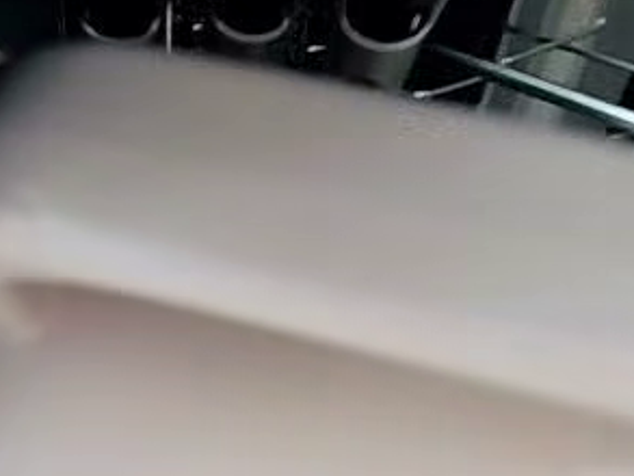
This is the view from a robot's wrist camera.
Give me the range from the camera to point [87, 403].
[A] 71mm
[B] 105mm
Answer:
A
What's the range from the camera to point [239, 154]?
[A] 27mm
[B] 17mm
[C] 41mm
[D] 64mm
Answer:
D
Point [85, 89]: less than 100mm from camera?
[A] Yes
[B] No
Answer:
A
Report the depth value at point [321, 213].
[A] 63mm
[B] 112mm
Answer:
A
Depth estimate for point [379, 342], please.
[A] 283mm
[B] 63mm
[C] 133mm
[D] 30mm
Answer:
B
